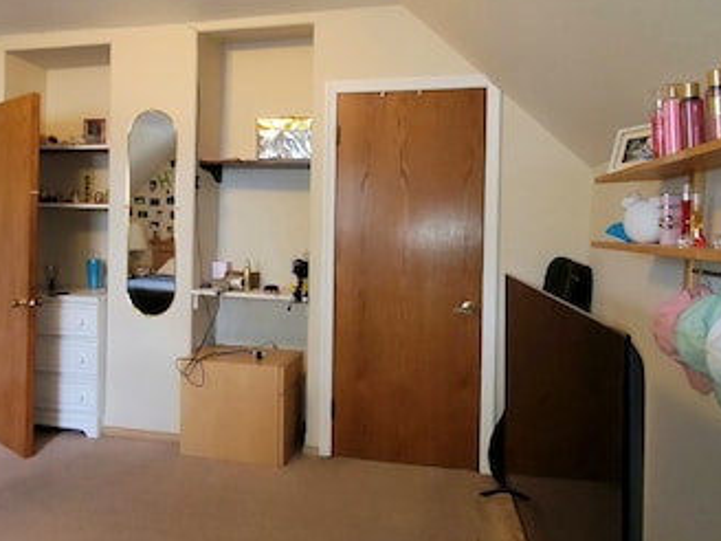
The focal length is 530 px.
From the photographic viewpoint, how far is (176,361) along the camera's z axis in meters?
3.10

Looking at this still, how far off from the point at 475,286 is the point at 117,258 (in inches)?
83.4

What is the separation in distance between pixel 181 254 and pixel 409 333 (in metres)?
1.40

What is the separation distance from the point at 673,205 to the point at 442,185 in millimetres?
1375

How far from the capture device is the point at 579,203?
2.88 meters

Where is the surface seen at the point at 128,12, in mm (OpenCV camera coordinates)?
(-1333, -1478, 2785)

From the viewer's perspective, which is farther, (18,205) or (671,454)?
(18,205)

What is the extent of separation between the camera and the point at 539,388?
1.28m

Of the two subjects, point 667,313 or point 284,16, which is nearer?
point 667,313

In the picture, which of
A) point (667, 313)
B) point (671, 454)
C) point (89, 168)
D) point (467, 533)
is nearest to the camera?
point (667, 313)

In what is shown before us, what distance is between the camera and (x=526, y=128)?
2.86 metres

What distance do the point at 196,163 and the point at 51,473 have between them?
1835mm

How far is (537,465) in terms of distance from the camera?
1.31 m

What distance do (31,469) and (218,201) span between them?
1811mm

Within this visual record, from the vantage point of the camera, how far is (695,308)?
4.73 feet

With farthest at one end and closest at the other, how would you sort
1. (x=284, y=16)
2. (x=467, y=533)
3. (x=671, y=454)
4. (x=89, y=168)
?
1. (x=89, y=168)
2. (x=284, y=16)
3. (x=467, y=533)
4. (x=671, y=454)

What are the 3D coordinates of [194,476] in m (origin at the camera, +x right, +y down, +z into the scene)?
(-0.88, 1.05, 2.75)

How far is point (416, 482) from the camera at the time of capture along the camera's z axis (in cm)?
283

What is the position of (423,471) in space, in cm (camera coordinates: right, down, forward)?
(30, 105, 296)

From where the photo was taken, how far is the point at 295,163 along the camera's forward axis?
3032 millimetres

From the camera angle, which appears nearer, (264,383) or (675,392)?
(675,392)

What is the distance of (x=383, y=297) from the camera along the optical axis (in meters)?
2.97

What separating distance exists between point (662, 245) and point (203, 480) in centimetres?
230
